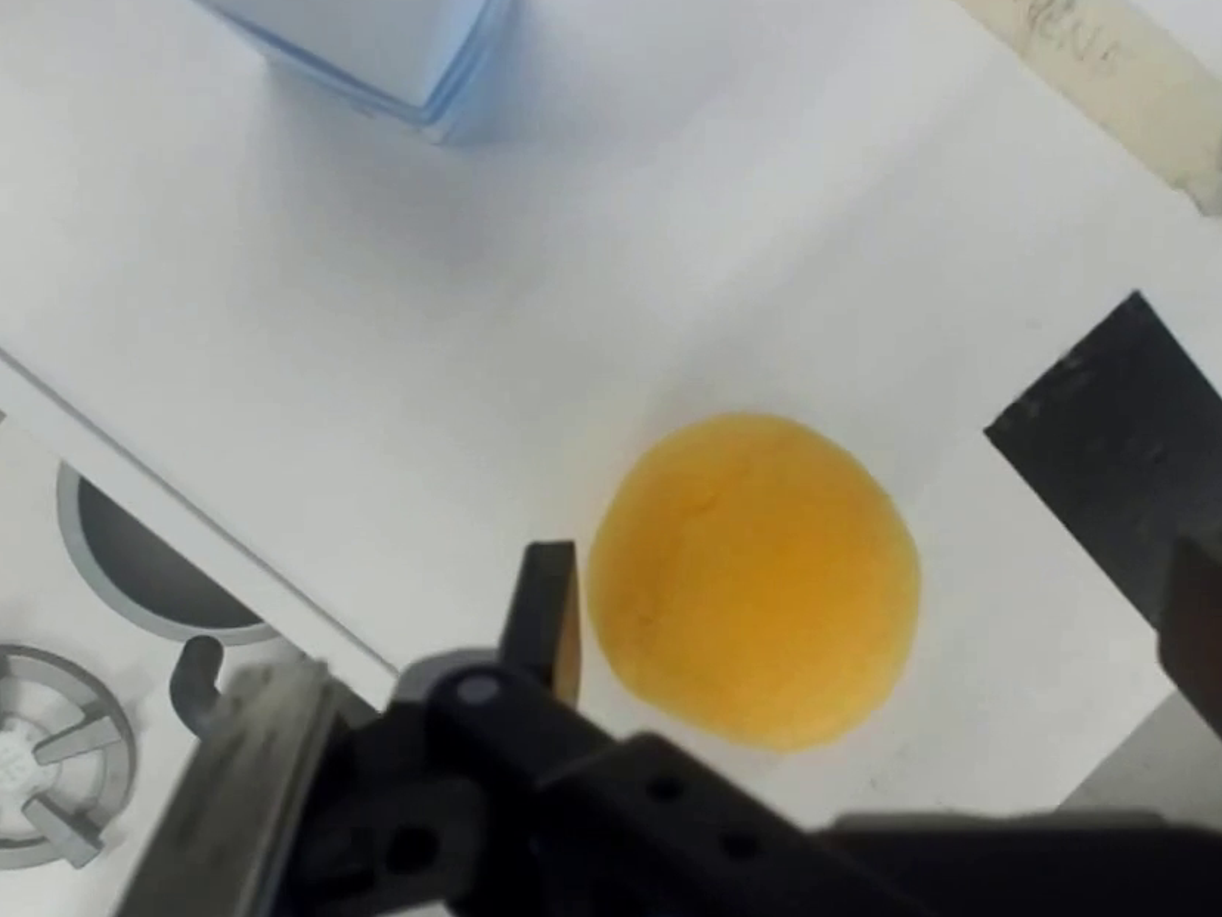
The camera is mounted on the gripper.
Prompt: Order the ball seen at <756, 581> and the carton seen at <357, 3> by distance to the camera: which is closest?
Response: The carton.

